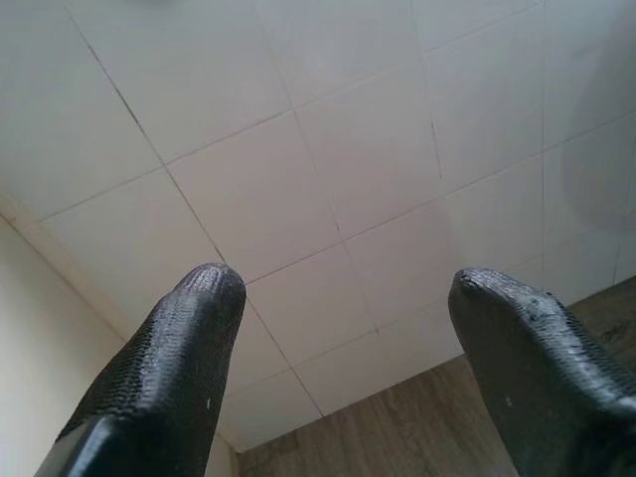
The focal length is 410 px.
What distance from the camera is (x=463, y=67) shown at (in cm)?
58.9

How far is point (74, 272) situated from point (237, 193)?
26.6cm

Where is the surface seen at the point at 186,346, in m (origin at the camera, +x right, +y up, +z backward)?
(-0.022, -0.017, -0.065)

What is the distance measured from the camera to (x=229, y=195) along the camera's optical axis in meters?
0.612

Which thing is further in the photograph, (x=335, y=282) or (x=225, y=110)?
(x=335, y=282)

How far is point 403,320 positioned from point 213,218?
48.1 centimetres

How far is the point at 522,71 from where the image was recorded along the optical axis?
0.618 m

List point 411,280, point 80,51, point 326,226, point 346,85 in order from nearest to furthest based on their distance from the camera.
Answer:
1. point 80,51
2. point 346,85
3. point 326,226
4. point 411,280

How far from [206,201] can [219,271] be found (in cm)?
54.1

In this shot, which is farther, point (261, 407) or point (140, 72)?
point (261, 407)

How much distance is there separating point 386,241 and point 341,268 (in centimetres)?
9.6

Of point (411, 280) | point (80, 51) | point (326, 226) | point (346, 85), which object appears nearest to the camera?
point (80, 51)

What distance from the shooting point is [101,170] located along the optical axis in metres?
0.546

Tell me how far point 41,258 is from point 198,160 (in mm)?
248

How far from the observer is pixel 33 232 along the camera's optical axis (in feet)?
1.817

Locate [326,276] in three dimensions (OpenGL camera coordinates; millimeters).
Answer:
(9, -71, -760)

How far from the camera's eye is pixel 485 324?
0.085 m

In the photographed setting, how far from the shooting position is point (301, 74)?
0.539 m

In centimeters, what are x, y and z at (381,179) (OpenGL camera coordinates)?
(9.7, 9.6, -66.4)

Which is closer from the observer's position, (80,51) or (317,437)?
(80,51)

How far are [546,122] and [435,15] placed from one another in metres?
0.292

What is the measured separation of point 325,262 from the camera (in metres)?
0.739

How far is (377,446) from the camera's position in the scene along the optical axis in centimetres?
88.4
